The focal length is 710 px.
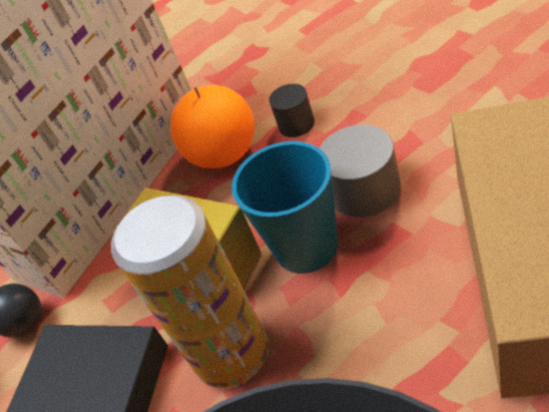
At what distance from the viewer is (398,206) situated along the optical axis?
51.8cm

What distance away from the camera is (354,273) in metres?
0.488

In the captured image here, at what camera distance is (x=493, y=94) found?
570 millimetres

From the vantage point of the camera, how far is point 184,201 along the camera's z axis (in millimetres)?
382

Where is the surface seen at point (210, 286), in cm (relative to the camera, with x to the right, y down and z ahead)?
(-3.5, 4.4, 38.4)

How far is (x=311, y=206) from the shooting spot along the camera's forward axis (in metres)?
0.442

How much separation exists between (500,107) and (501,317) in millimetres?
164

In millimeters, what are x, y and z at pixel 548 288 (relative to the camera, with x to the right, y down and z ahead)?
(145, 44, 368)

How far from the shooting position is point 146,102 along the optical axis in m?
0.582

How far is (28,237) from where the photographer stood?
19.85 inches

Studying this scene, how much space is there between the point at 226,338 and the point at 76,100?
8.62 inches

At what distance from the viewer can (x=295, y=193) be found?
1.667 ft

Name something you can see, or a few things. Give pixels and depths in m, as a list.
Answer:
- cap (292, 110): 0.578 m
- can (191, 289): 0.375 m
- cylinder (363, 169): 0.493 m
- ball (12, 310): 0.504 m

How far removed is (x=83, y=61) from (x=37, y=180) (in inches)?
3.63
